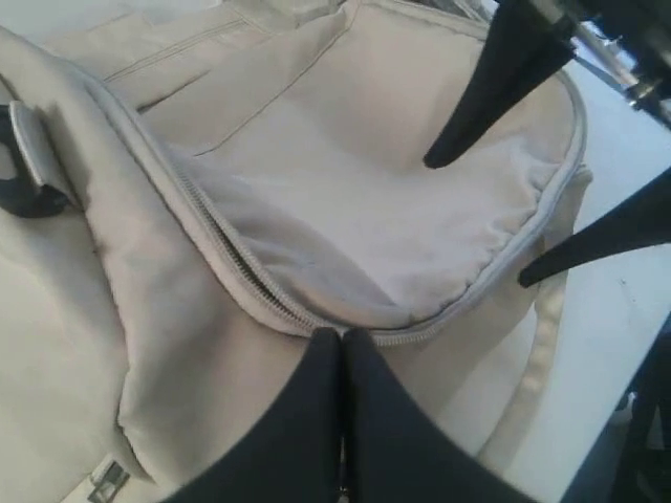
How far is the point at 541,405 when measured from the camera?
0.378 meters

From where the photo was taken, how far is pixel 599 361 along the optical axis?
0.413m

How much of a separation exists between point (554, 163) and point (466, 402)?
0.565 feet

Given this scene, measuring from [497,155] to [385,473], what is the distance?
12.05 inches

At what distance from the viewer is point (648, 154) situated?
2.004 feet

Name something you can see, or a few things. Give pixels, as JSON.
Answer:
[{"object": "zip track", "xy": [231, 256]}]

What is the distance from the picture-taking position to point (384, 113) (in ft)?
1.272

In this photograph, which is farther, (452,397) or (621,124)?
(621,124)

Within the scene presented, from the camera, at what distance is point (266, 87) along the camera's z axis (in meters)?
0.399

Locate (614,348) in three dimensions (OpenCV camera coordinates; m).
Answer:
(0.228, 0.098, 0.424)

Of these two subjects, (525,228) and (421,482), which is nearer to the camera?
(421,482)

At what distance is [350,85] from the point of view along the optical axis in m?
0.404

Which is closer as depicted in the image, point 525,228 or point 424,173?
point 525,228

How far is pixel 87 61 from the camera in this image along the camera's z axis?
0.413 meters

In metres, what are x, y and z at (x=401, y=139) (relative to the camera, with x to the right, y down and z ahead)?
(0.049, -0.064, 0.377)

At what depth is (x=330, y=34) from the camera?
42.3 cm

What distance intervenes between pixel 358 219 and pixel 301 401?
0.258 meters

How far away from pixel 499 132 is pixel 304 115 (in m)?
0.143
